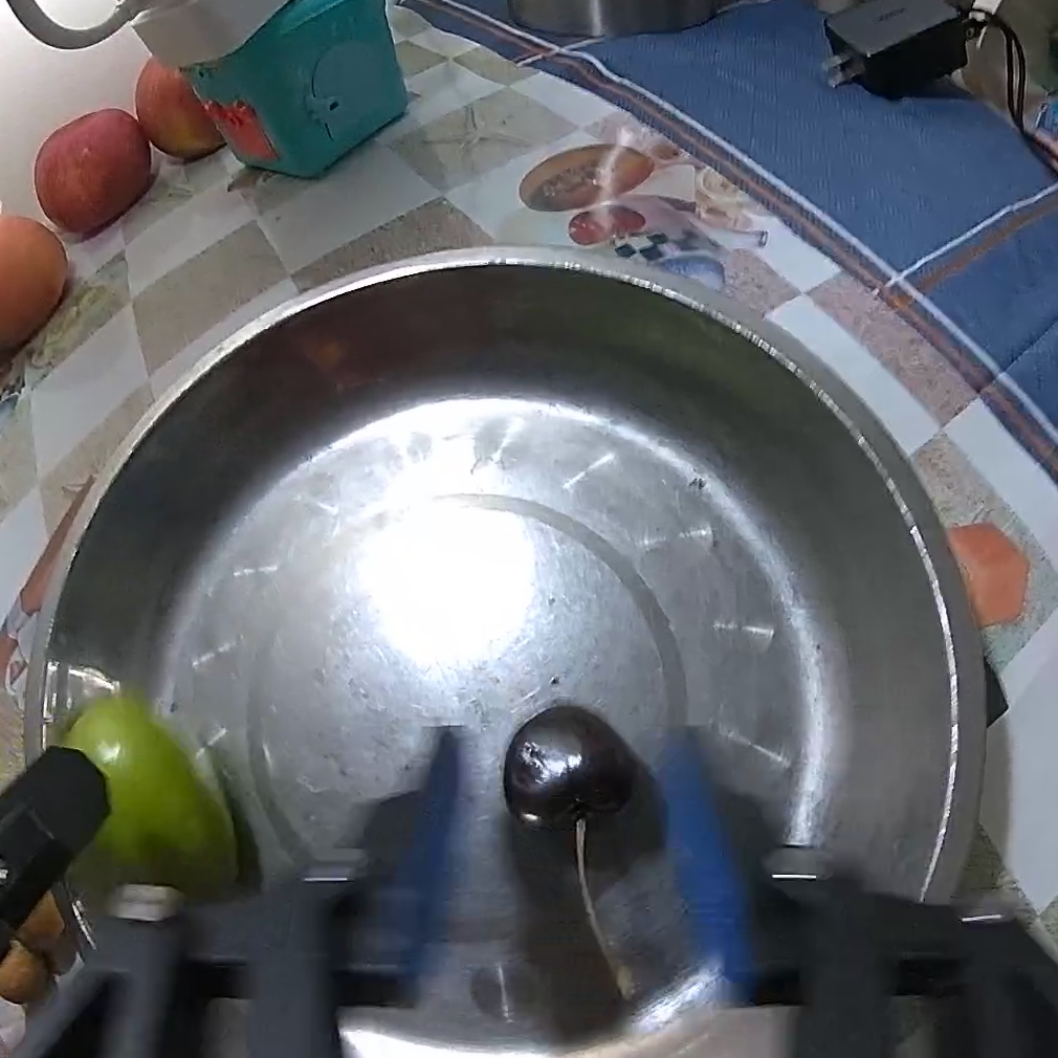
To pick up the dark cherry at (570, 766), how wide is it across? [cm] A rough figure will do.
3 centimetres
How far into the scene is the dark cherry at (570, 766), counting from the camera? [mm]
122 millimetres
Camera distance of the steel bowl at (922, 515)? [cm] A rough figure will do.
12 centimetres
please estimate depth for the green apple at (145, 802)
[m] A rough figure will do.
0.11 metres
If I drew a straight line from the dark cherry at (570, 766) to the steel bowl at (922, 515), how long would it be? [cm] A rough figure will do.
9 centimetres
